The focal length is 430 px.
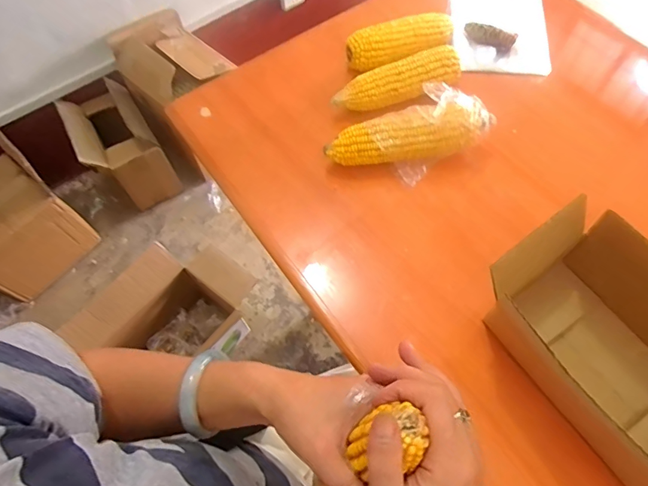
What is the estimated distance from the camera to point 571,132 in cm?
55.7

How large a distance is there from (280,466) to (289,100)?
0.451 meters

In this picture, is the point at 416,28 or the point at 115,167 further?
the point at 115,167

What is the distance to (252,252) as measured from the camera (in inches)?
49.77

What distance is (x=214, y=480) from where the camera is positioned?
0.289 meters

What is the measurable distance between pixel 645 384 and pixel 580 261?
125 millimetres

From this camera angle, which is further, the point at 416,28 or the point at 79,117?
the point at 79,117

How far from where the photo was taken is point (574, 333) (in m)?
0.421

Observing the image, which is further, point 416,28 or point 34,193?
point 34,193

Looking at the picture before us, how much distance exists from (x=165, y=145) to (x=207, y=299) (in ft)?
1.504

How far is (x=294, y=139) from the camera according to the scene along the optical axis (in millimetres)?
580

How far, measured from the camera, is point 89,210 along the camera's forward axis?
132.3cm

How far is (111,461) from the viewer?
0.250 metres

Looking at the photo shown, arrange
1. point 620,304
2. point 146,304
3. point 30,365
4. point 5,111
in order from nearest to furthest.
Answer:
point 30,365 → point 620,304 → point 146,304 → point 5,111

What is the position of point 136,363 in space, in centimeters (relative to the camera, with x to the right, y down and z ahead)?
(-15.9, 10.2, 36.8)

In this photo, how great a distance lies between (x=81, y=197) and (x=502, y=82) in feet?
4.268

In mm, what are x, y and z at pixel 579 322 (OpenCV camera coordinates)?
(257, 80, 424)

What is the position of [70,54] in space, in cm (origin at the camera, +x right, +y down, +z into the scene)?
(-66.6, -49.6, 115.0)

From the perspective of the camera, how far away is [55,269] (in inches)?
47.82

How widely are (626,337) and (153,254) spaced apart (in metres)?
0.934

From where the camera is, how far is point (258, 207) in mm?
501

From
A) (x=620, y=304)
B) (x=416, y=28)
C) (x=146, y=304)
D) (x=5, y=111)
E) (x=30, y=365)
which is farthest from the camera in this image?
(x=5, y=111)

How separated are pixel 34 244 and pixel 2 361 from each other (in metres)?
1.003
